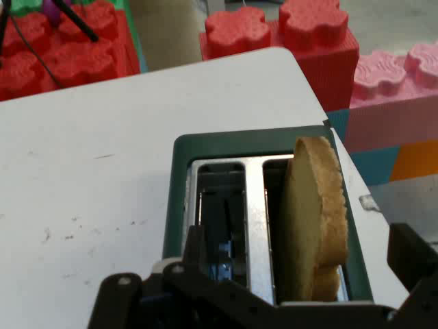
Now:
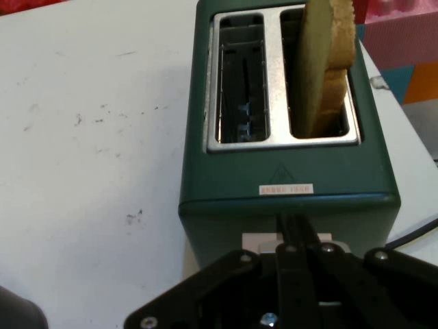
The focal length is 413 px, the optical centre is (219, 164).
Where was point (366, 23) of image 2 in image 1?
[350, 108]
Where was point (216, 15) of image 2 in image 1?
[194, 161]
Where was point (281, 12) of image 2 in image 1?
[264, 162]
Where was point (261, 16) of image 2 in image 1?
[242, 165]
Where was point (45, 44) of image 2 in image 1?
[18, 142]
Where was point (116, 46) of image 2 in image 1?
[94, 147]
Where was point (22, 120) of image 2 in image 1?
out of view
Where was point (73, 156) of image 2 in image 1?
[37, 282]
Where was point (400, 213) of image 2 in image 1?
out of view
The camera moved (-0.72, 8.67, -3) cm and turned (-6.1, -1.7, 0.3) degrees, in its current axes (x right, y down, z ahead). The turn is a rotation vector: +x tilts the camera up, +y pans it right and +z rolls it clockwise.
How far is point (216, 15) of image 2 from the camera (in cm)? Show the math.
In image 1: (194, 161)
Lens distortion: small
Without the rotation = (194, 161) rotated by (6.1, 1.7, -0.3) degrees = (206, 117)
Shift in y = 117 - 15 = 102 px
Pixels from centre = 117 - 164 = -47 px
Depth = (focal length * move down - pixels from centre * move ahead) / shift = (413 * 8.67 - (-47) * (-3)) / 102 = (3580.71 - 141) / 102 = 3439.71 / 102 = 33.7 cm
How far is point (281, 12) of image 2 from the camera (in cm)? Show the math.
In image 1: (264, 162)
Lens distortion: small
Without the rotation = (264, 162) rotated by (6.1, 1.7, -0.3) degrees = (277, 117)
Shift in y = 117 - 12 = 105 px
Pixels from centre = 117 - 164 = -47 px
Depth = (focal length * move down - pixels from centre * move ahead) / shift = (413 * 8.67 - (-47) * (-3)) / 105 = (3580.71 - 141) / 105 = 3439.71 / 105 = 32.8 cm
